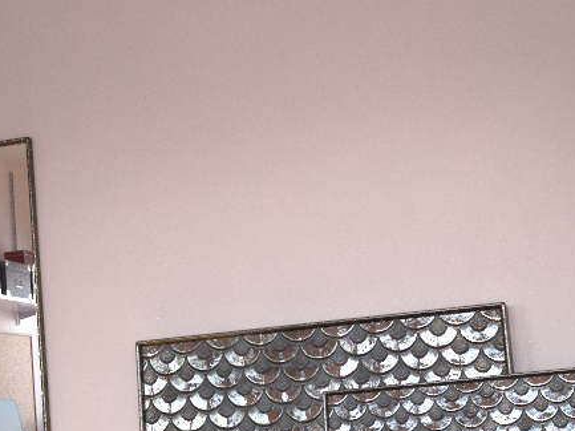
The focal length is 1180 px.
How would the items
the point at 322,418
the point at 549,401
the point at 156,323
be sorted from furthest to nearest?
1. the point at 156,323
2. the point at 322,418
3. the point at 549,401

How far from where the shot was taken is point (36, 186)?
14.0 feet

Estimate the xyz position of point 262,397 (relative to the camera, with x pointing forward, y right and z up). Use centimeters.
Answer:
(384, -8, -60)

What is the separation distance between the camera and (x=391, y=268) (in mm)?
3883

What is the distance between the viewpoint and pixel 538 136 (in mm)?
3813

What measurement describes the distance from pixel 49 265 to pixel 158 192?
475 millimetres

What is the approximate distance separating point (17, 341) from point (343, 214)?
4.08 ft

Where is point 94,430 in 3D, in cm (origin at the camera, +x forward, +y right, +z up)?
(408, -67, -74)

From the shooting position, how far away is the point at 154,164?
4.15 meters

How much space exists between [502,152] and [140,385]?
1431 millimetres

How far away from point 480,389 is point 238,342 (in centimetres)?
83

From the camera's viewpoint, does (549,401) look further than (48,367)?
No

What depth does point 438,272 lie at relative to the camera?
3840mm

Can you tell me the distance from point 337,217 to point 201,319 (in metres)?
0.59

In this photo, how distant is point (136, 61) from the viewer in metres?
4.22

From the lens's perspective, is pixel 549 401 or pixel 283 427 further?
pixel 283 427

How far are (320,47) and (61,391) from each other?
149cm

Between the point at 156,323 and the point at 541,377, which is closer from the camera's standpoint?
the point at 541,377

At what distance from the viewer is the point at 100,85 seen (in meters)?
4.24

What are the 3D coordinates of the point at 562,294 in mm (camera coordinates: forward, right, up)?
(3725, 882, -253)

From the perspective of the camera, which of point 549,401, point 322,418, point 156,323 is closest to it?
point 549,401

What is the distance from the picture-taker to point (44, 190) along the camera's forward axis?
13.9ft

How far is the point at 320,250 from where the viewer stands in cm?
395
